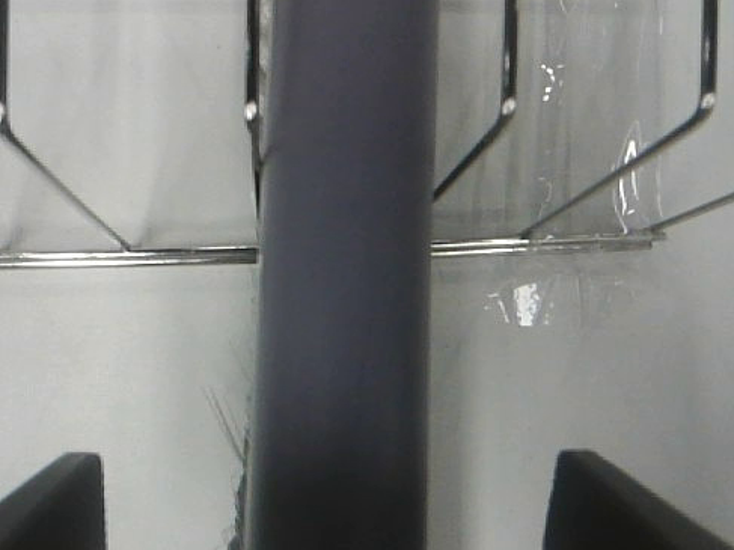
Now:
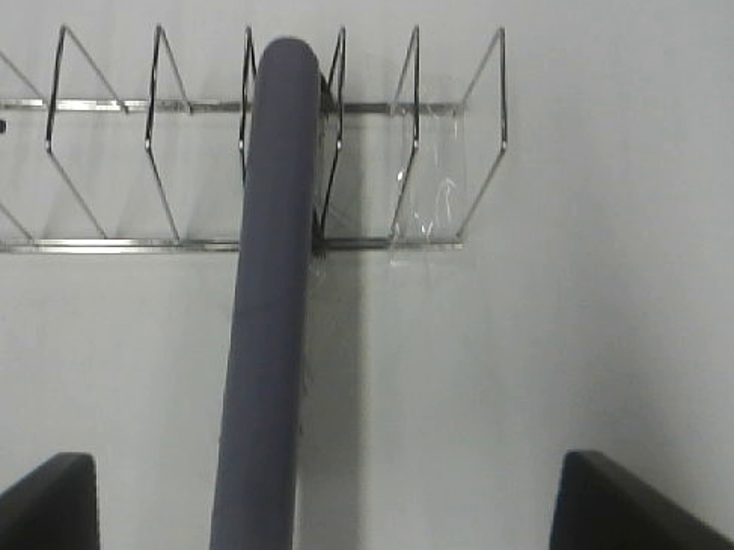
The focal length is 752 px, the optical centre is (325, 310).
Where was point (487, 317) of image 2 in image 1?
[695, 374]
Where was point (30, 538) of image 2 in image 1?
on the gripper
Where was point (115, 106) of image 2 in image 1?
out of view
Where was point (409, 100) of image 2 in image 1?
out of view
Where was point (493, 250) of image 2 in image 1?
[709, 249]
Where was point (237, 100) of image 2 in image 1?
out of view
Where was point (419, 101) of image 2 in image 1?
out of view
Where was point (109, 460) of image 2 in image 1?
out of view
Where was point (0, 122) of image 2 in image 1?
out of view
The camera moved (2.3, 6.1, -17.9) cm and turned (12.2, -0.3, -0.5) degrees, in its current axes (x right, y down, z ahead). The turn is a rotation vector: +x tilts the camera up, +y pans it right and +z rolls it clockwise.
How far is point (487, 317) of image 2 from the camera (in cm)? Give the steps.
Same point in image 1: (695, 374)
Lens distortion: small
With the camera's turn undone = (695, 374) rotated by (-12.2, 0.3, 0.5) degrees = (715, 545)
Shift in x = 715 - 487 = 228 px
Pixels from centre = 715 - 325 = 390 px
Depth = (focal length * move right - pixels from centre * move ahead) / shift = (752 * 2.3 - 390 * (-17.9)) / 228 = (1729.6 - (-6981)) / 228 = 8710.6 / 228 = 38.2 cm
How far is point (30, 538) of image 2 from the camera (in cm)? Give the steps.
Same point in image 1: it moves with the camera, so can't triangulate
Estimated depth ~ 9.4 cm
